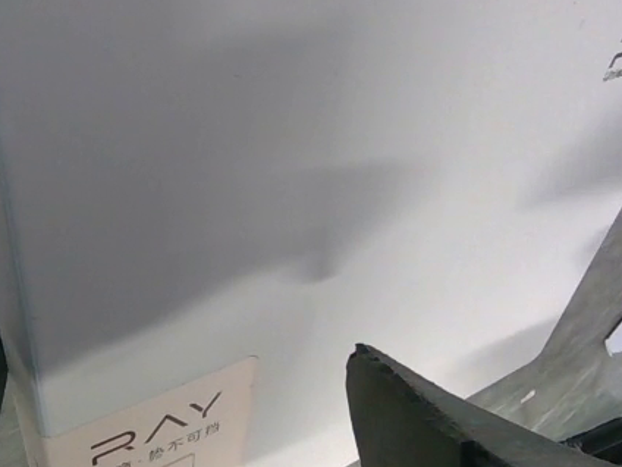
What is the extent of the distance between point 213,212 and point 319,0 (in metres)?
0.045

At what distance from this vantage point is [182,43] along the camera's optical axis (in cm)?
10.9

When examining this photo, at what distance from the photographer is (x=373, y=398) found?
5.07 inches

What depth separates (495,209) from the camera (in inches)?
8.25

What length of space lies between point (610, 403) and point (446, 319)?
0.282m

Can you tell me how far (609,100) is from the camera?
218 mm

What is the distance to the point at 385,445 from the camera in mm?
121

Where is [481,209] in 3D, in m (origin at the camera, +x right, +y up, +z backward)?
(0.050, 0.007, -0.205)

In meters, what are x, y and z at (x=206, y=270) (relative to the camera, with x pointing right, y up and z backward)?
(-0.024, -0.008, -0.140)

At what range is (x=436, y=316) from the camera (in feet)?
0.741

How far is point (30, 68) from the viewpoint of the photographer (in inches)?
3.66

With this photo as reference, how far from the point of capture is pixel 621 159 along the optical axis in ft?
0.817

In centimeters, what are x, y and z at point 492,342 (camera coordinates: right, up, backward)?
(7.3, -4.5, -27.4)

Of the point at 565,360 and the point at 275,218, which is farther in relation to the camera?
the point at 565,360

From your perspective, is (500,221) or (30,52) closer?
(30,52)

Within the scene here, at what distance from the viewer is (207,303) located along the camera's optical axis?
0.478ft

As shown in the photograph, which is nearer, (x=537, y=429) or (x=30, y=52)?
(x=30, y=52)

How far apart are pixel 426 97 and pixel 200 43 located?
6.5 centimetres

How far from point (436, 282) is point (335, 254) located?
0.184ft

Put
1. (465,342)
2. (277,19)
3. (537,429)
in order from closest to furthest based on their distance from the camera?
1. (277,19)
2. (465,342)
3. (537,429)

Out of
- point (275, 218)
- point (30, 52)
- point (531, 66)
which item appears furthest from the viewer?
point (531, 66)
